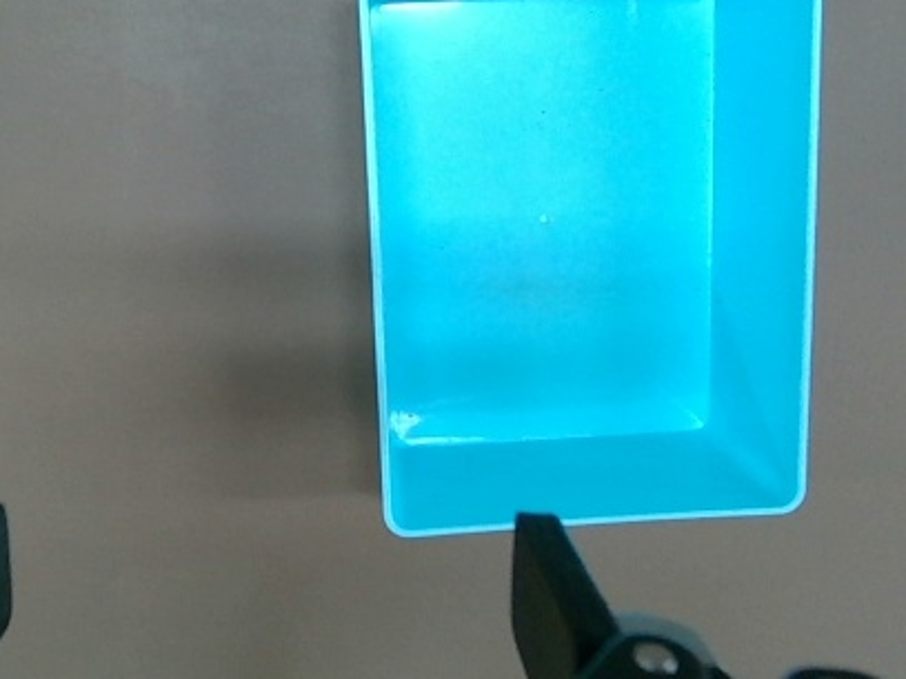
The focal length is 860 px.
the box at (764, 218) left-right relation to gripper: Right
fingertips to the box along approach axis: 0.342 meters
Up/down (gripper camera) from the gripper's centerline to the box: Up
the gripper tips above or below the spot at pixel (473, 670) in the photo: Above
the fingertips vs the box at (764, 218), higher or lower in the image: Lower
